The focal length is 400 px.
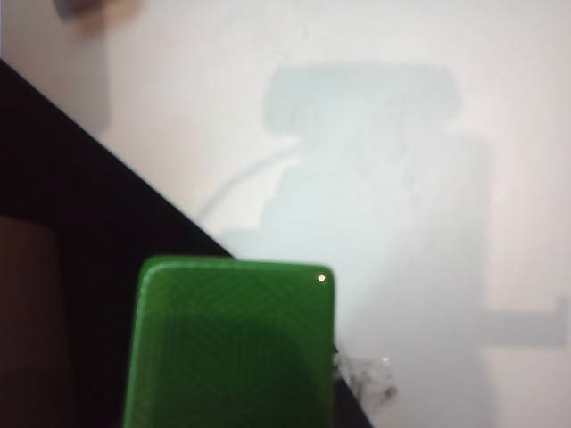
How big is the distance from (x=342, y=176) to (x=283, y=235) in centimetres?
3.6

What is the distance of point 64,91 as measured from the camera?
0.190 metres

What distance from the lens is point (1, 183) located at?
0.183m

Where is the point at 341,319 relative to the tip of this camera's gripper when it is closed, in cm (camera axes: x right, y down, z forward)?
(2.9, 0.5, 7.2)

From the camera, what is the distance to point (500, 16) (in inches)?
7.12

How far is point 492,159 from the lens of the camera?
173 mm

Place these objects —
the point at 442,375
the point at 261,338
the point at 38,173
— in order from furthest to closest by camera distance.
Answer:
the point at 38,173
the point at 442,375
the point at 261,338

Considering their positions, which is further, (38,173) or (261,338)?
(38,173)

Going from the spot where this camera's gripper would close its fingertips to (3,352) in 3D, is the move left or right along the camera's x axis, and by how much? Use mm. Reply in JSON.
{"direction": "left", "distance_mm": 85}

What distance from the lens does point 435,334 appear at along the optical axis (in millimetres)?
164

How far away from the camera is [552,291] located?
6.45 inches

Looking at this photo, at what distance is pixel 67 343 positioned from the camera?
0.556 feet

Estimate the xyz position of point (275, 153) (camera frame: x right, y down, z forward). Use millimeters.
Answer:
(-8, -27, 179)

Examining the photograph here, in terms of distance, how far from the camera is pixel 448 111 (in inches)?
6.95

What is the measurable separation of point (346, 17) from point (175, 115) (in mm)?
90

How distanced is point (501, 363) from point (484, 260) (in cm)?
4.1

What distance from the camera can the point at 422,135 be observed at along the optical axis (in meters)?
0.176

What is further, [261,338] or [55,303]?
[55,303]

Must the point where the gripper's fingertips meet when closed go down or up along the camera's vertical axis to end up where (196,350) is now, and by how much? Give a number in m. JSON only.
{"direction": "up", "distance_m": 0.019}

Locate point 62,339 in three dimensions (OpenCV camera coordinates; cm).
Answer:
(-9.5, 5.1, 16.7)

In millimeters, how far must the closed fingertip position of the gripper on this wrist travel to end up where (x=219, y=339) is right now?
42

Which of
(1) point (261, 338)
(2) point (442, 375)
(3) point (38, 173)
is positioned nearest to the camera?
(1) point (261, 338)

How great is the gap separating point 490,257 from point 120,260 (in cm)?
15.5

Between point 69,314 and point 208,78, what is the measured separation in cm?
11.9

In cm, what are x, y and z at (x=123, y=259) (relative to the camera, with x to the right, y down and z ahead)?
(-7.3, 1.9, 17.4)

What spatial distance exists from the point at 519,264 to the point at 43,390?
0.622 ft
